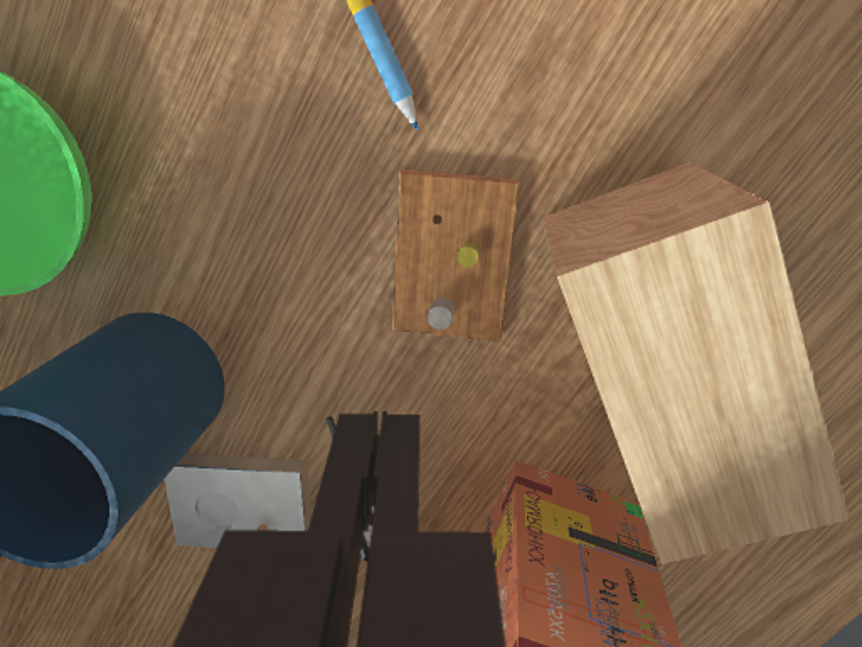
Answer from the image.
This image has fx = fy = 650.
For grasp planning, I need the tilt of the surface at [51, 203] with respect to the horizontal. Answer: 0 deg
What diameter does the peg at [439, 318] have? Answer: 10mm
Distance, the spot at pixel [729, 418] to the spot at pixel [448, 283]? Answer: 120mm
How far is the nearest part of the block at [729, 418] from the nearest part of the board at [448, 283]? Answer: 12mm
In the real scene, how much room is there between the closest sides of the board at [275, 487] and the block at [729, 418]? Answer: 147mm
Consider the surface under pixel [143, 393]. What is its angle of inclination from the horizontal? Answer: 90 deg
